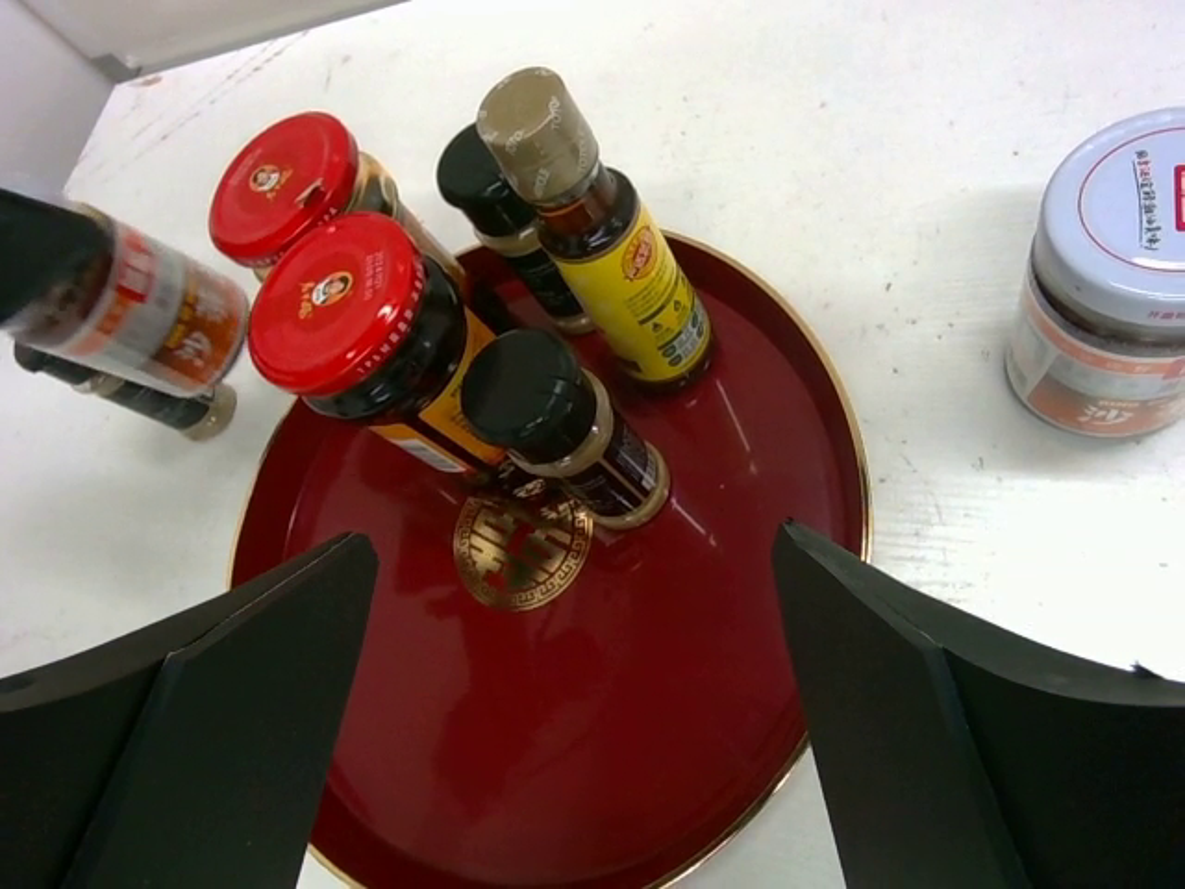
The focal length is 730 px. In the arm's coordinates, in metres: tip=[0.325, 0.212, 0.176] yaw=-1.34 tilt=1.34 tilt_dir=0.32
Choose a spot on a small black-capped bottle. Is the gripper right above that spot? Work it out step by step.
Small black-capped bottle: at (532, 402)
Going straight down, the gripper lands at: (741, 661)
Error right in the image ≈ -0.033 m
Error up in the image ≈ 0.063 m
Image right, in the arm's axes = (cos(yaw), sin(yaw)) = (cos(-1.34), sin(-1.34)) = (0.229, -0.973)
Image up, in the arm's axes = (-sin(yaw), cos(yaw)) = (0.973, 0.229)
Move = error right * image right + error up * image up = -0.033 * (0.229, -0.973) + 0.063 * (0.973, 0.229) = (0.054, 0.047) m
Goal = tip + move = (0.325, 0.212) + (0.054, 0.047) = (0.379, 0.259) m
Distance to move = sqrt(0.054^2 + 0.047^2) = 0.072 m
Lined up (within 0.02 m)? 0.072 >= 0.02, so no
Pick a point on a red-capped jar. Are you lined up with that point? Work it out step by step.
Red-capped jar: at (363, 328)
Going straight down, the gripper lands at: (741, 661)
Error right in the image ≈ -0.075 m
Error up in the image ≈ 0.082 m
Image right, in the arm's axes = (cos(yaw), sin(yaw)) = (cos(-1.34), sin(-1.34)) = (0.229, -0.973)
Image up, in the arm's axes = (-sin(yaw), cos(yaw)) = (0.973, 0.229)
Move = error right * image right + error up * image up = -0.075 * (0.229, -0.973) + 0.082 * (0.973, 0.229) = (0.063, 0.092) m
Goal = tip + move = (0.325, 0.212) + (0.063, 0.092) = (0.388, 0.304) m
Distance to move = sqrt(0.063^2 + 0.092^2) = 0.112 m
Lined up (within 0.02 m)? 0.112 >= 0.02, so no
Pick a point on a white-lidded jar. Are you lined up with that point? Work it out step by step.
White-lidded jar: at (1097, 347)
Going straight down, the gripper lands at: (741, 661)
Error right in the image ≈ 0.126 m
Error up in the image ≈ 0.068 m
Image right, in the arm's axes = (cos(yaw), sin(yaw)) = (cos(-1.34), sin(-1.34)) = (0.229, -0.973)
Image up, in the arm's axes = (-sin(yaw), cos(yaw)) = (0.973, 0.229)
Move = error right * image right + error up * image up = 0.126 * (0.229, -0.973) + 0.068 * (0.973, 0.229) = (0.095, -0.107) m
Goal = tip + move = (0.325, 0.212) + (0.095, -0.107) = (0.420, 0.105) m
Distance to move = sqrt(0.095^2 + (-0.107)^2) = 0.143 m
Lined up (within 0.02 m)? 0.143 >= 0.02, so no
